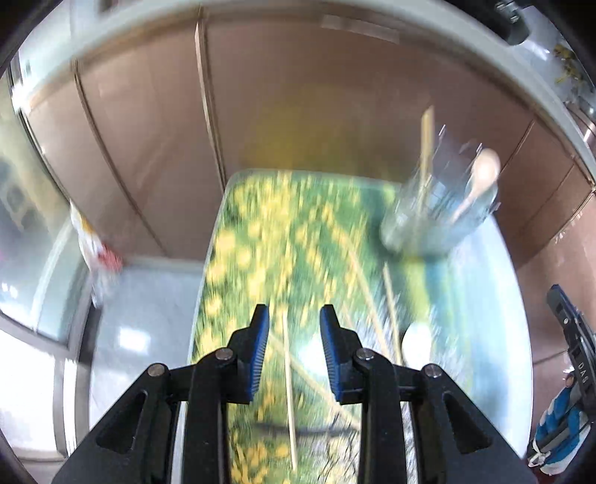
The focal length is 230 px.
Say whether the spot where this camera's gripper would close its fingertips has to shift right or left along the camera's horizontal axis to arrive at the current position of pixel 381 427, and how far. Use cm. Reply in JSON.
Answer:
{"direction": "right", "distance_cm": 2.3}

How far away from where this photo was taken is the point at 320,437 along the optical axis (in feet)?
0.62

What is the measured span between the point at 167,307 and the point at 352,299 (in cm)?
69.0

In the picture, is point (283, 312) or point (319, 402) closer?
point (319, 402)

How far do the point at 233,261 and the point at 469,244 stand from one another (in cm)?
41.4

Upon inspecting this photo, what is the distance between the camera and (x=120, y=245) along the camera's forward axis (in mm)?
633

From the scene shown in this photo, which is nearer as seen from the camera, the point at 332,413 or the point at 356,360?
the point at 356,360

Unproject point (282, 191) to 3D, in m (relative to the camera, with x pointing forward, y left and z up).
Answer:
(0.373, 0.020, 0.099)

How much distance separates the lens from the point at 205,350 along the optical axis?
236 mm

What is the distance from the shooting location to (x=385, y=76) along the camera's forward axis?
22.5 cm

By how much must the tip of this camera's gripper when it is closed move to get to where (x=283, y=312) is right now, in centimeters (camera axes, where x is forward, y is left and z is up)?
(13.8, 1.3, -3.9)

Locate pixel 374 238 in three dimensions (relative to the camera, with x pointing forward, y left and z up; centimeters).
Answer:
(33.3, -12.1, 1.9)

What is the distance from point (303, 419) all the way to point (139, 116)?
1.636 feet

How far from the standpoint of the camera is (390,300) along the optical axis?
281 mm

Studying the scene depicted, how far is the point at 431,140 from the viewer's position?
21.3 centimetres

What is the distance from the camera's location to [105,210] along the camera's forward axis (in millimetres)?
471

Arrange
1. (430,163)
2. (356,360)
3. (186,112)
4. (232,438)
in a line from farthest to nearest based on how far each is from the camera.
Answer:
(186,112), (430,163), (232,438), (356,360)

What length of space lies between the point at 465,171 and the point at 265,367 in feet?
1.59

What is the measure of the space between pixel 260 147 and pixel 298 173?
0.08m

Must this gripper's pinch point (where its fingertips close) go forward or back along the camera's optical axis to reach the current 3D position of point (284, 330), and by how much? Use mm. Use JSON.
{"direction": "forward", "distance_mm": 126}

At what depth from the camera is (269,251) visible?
1.024 feet

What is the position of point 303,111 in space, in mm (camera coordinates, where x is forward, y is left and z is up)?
(288, -13, 203)

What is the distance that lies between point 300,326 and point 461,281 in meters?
0.27

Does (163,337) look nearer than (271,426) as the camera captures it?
No

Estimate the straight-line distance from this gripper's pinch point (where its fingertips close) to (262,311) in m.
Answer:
0.03

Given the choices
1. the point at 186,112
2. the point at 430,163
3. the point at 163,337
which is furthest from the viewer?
the point at 163,337

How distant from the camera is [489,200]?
0.22 meters
